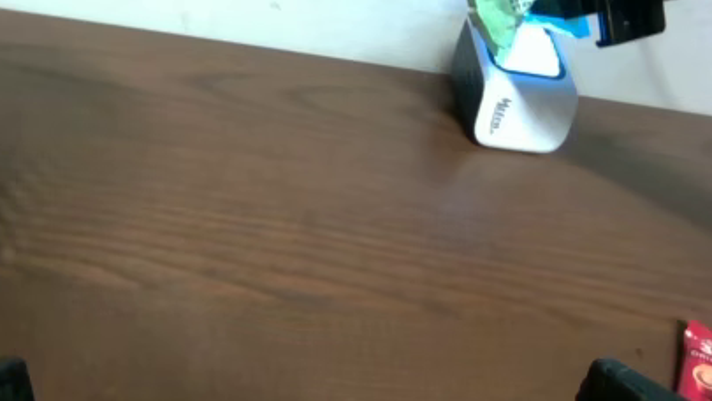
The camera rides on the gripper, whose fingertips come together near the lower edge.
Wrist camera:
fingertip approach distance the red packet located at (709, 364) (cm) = 18.1
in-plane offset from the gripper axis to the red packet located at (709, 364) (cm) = 23.8 to the right; 16.6 down
